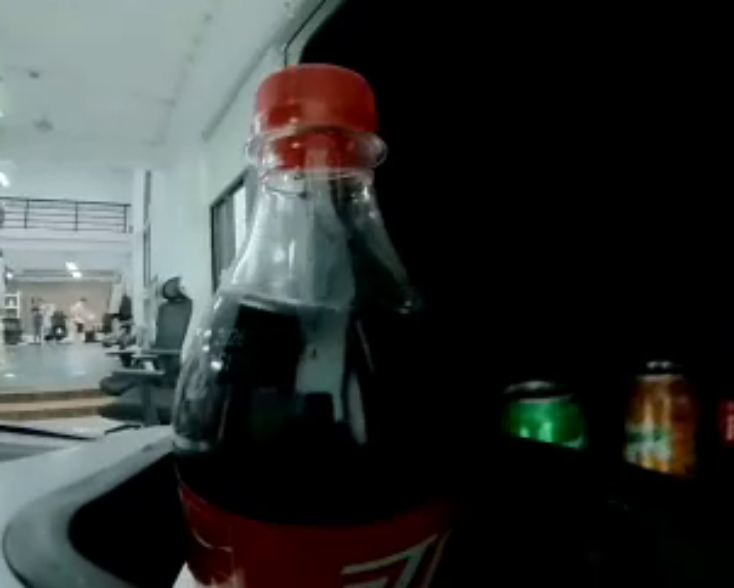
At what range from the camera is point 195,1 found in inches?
69.05

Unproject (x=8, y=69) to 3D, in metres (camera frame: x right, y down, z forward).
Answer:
(-2.785, -1.698, 1.730)

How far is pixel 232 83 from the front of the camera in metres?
2.322

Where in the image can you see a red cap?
(317, 103)

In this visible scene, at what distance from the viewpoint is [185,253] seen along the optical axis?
9.629 feet

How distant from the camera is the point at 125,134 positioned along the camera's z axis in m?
3.175

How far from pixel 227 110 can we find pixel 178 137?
40.75 inches

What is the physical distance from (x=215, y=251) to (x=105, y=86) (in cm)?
177.0

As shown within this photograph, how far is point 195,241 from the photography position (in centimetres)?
297.5

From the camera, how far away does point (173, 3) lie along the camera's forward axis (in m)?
1.724

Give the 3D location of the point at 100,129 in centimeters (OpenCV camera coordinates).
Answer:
(-271.8, -164.2, 293.0)

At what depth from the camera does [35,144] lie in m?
2.465

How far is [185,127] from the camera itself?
3049mm

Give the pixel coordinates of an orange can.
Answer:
[657, 419]

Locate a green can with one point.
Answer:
(540, 414)

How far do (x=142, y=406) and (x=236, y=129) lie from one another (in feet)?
6.424

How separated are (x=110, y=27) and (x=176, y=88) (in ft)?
2.911
